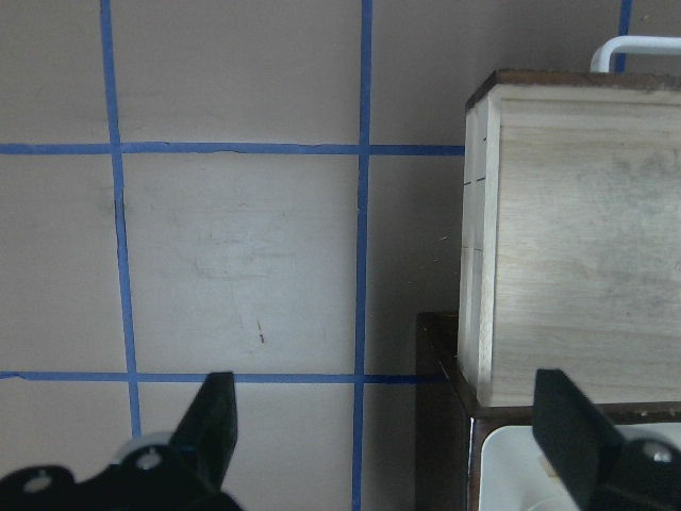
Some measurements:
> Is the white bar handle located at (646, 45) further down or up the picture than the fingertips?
up
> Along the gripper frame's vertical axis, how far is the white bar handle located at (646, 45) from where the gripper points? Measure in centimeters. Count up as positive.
14.1
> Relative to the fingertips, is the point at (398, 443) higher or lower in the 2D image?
lower
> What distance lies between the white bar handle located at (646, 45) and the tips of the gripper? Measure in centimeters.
32.0
